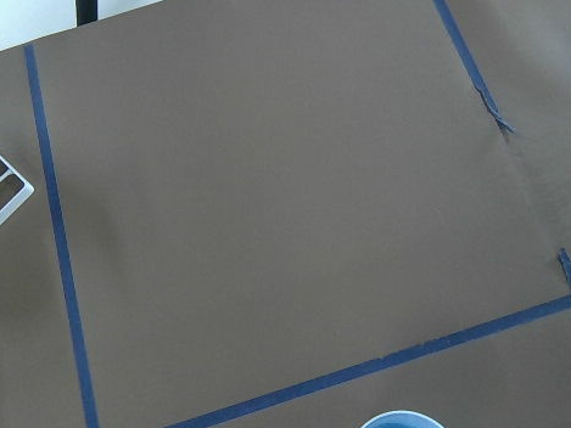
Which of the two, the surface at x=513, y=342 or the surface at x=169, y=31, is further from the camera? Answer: surface at x=169, y=31
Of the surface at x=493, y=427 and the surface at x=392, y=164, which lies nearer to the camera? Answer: surface at x=493, y=427
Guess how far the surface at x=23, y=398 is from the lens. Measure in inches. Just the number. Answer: 18.1
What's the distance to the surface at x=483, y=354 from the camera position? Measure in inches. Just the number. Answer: 17.3
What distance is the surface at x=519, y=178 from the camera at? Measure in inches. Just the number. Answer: 18.9
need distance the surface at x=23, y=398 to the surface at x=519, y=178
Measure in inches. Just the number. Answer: 17.6
